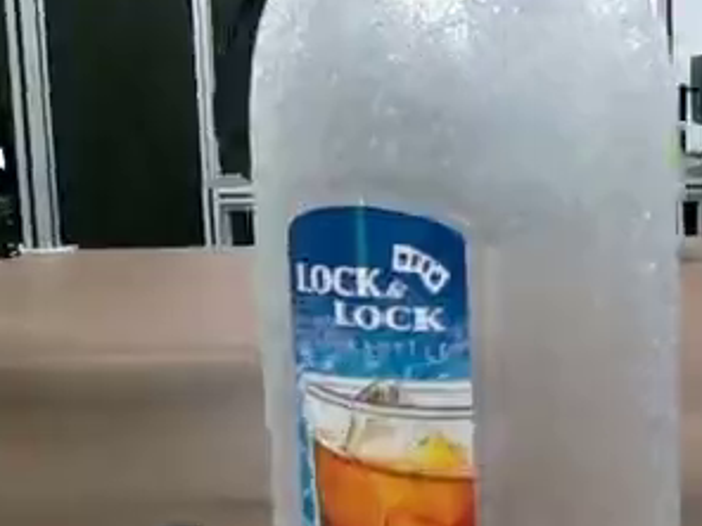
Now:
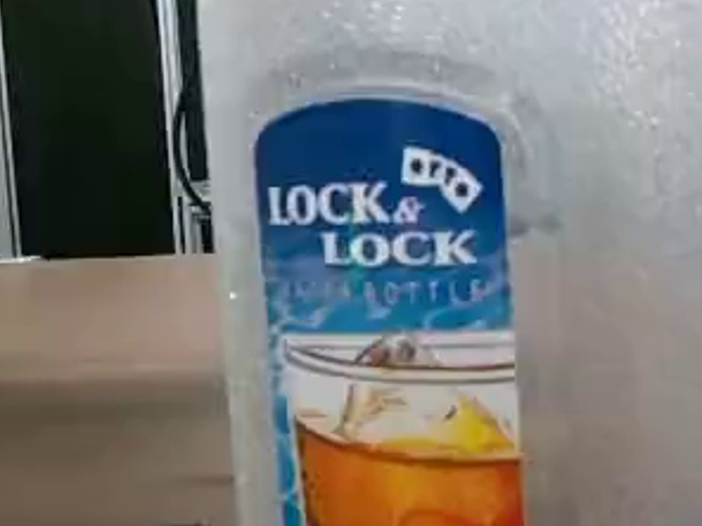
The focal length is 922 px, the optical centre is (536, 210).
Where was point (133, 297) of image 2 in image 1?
[166, 288]
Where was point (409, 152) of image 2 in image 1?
[397, 247]
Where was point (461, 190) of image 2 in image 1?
[434, 277]
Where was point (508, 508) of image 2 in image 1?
[464, 513]
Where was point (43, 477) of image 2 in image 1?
[88, 460]
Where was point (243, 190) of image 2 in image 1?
[279, 263]
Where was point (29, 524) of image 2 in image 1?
[77, 502]
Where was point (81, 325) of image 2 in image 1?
[118, 315]
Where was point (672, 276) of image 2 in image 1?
[597, 338]
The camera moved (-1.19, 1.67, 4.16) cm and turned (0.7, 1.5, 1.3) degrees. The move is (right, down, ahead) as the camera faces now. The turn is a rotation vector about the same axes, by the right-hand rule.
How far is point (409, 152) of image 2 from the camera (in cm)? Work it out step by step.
Match in image 1: (397, 247)
Lens distortion: small
With the camera's turn undone = (397, 247) rotated by (-0.7, -1.5, -1.3) degrees = (373, 262)
Disparity in y = 262 - 152 = 110 px
Pixels from centre = 262 - 210 = 52 px
Depth = (focal length × move down - pixels from centre × move ahead) / disparity = (922 × 1.67 - 52 × 4.16) / 110 = (1539.74 - 216.32) / 110 = 1323.42 / 110 = 12.0 cm
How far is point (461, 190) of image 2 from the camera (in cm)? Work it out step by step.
Match in image 1: (434, 277)
Lens distortion: small
With the camera's turn undone = (434, 277) rotated by (-0.7, -1.5, -1.3) degrees = (411, 291)
Disparity in y = 291 - 190 = 101 px
Pixels from centre = 291 - 210 = 81 px
Depth = (focal length × move down - pixels from centre × move ahead) / disparity = (922 × 1.67 - 81 × 4.16) / 101 = (1539.74 - 336.96) / 101 = 1202.78 / 101 = 11.9 cm
